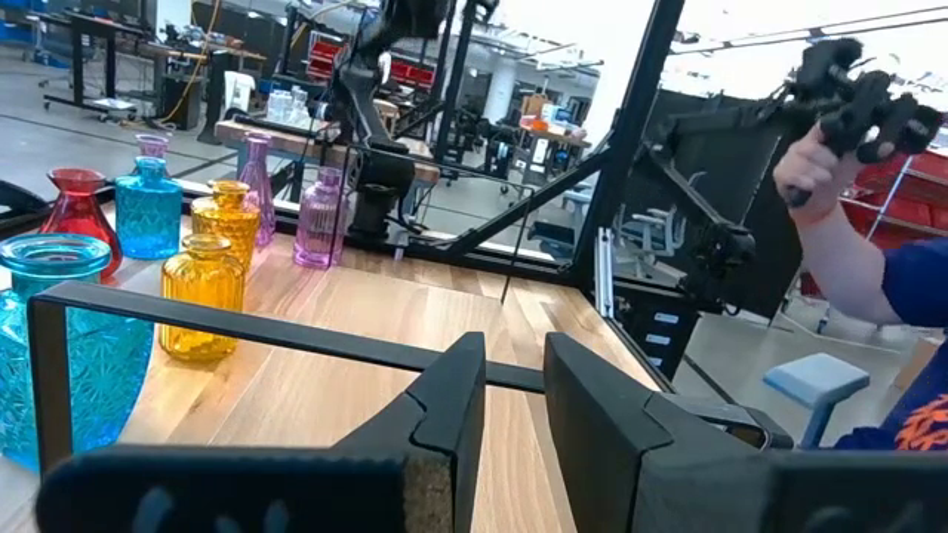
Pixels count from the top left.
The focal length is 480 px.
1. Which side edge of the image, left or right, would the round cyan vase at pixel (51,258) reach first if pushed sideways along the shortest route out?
left
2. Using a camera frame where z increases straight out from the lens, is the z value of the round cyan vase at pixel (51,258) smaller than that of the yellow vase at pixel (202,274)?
yes
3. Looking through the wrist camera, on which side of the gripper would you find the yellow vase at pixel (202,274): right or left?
left
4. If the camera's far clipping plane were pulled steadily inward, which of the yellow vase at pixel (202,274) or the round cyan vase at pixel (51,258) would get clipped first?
the yellow vase
